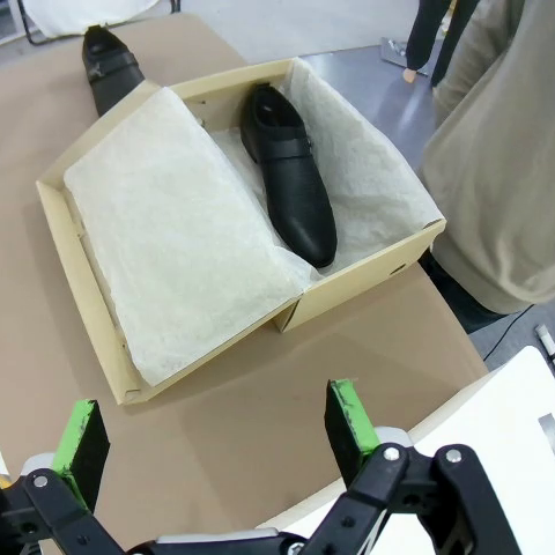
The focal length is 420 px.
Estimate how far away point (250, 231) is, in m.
0.419
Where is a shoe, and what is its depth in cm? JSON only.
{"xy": [274, 138], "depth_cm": 51.0}
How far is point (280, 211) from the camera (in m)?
0.522
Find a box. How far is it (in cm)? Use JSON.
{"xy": [213, 97], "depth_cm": 55.2}
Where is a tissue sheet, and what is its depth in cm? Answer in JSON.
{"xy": [194, 268], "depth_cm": 44.4}
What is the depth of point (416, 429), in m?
0.409
